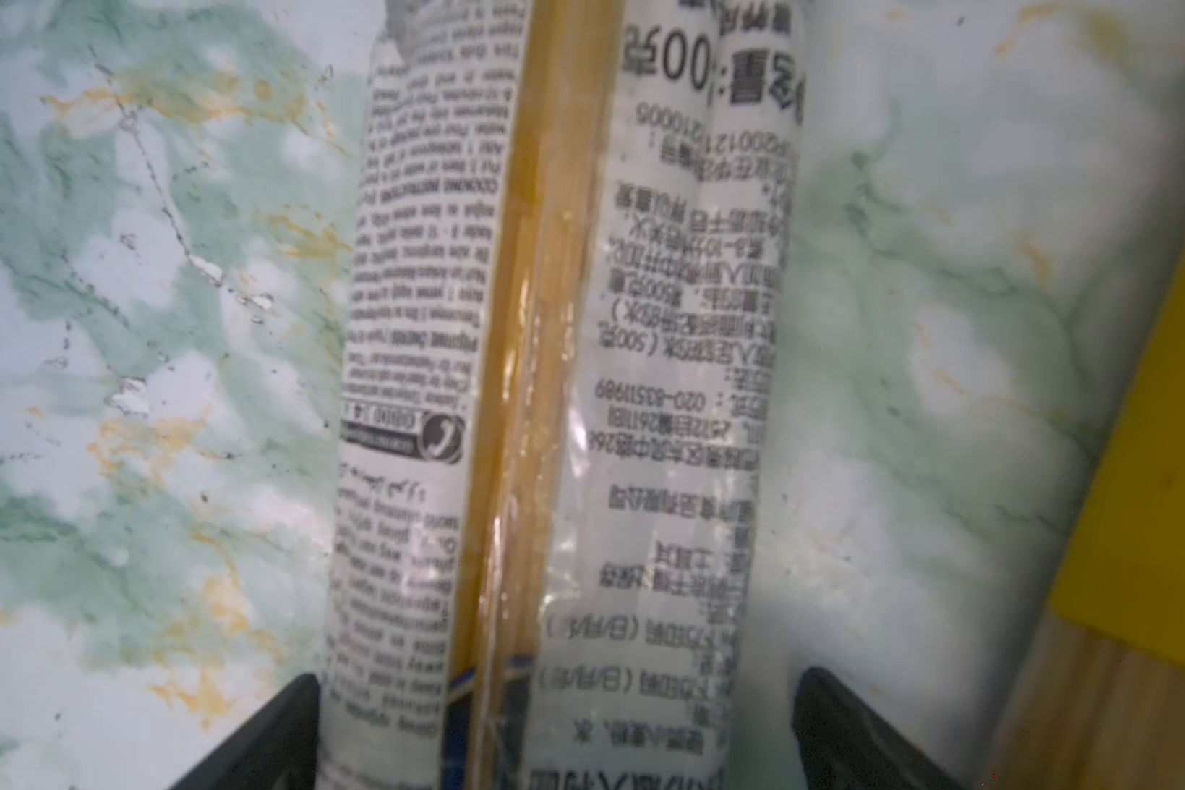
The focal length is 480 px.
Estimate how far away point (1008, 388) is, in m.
0.094
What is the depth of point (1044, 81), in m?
0.095
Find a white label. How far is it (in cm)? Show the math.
Location: (619, 785)
Opposite edges: (570, 423), (759, 445)
Span in the image = √((759 - 570)² + (445 - 423)²) = 190 px
Physical span ≈ 2.7 cm
Depth = focal length × physical span / span in the image = 480 × 2.7 / 190 = 6.8 cm
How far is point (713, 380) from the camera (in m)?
0.068
